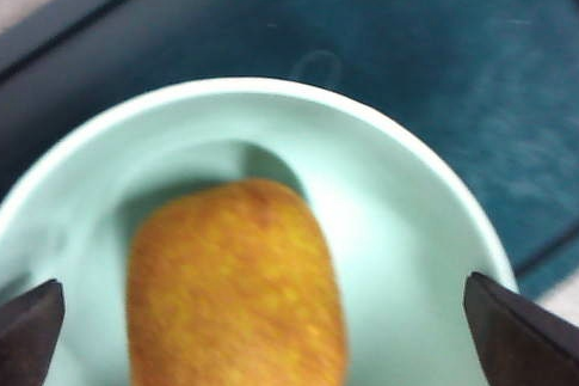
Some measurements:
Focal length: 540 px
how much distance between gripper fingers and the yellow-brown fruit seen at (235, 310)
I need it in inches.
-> 0.4 inches
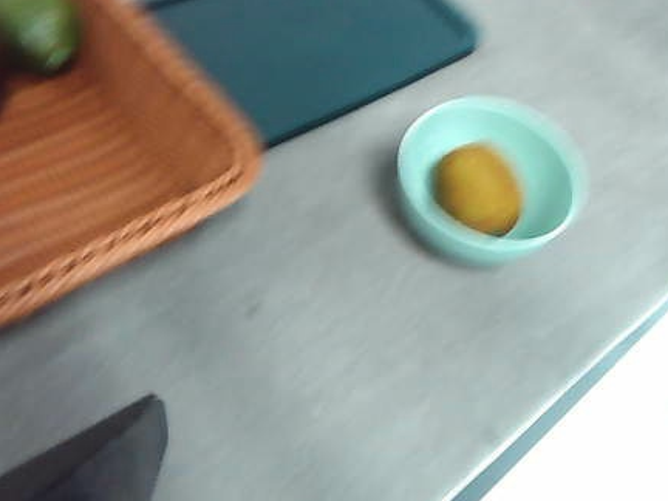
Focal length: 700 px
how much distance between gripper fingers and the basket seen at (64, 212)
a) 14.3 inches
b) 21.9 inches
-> a)
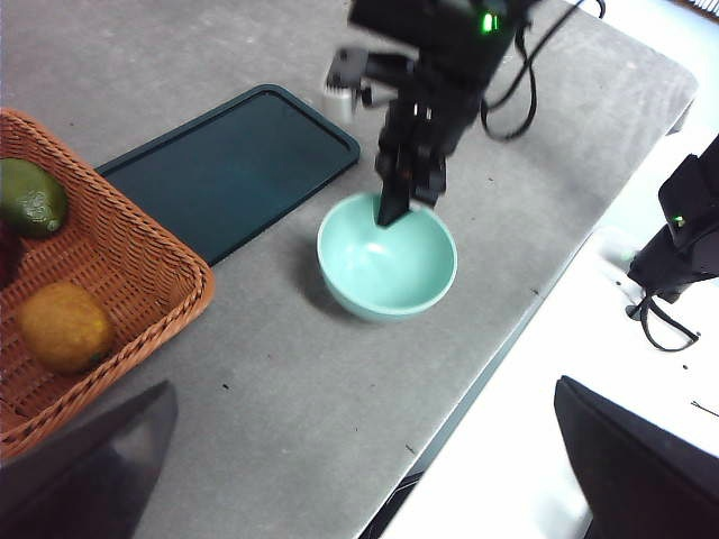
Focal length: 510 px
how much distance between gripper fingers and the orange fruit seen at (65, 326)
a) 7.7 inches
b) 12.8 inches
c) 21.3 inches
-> b)
